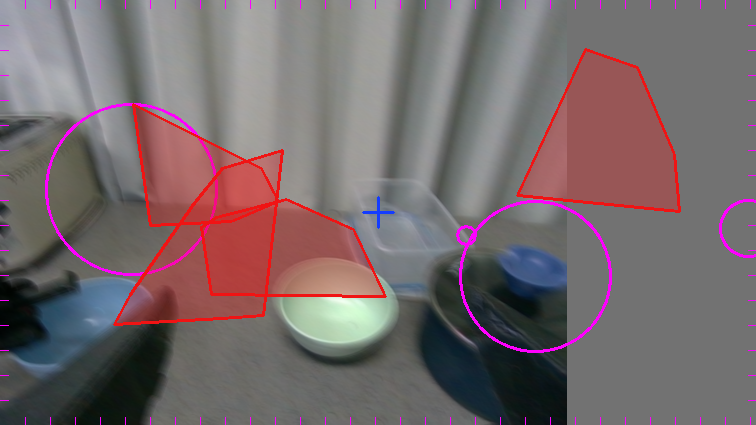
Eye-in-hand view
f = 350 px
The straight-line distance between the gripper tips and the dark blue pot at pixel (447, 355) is 30.2 cm.
